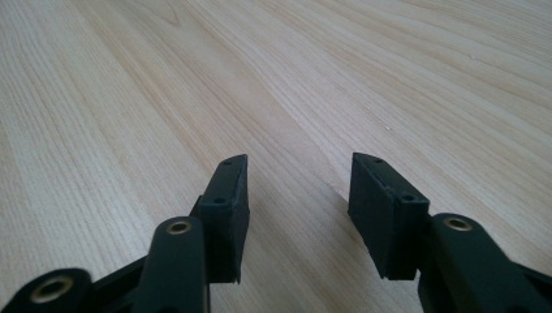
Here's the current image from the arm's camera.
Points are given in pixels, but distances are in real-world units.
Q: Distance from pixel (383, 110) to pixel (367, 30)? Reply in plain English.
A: distance from pixel (367, 30) to pixel (383, 110) is roughly 6.3 centimeters
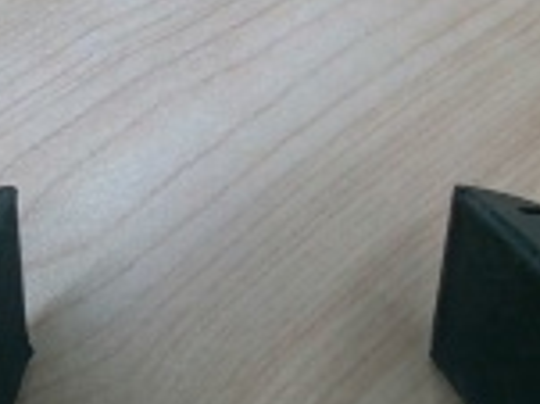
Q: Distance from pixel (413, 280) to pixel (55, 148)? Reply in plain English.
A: distance from pixel (55, 148) to pixel (413, 280) is roughly 5.7 centimeters
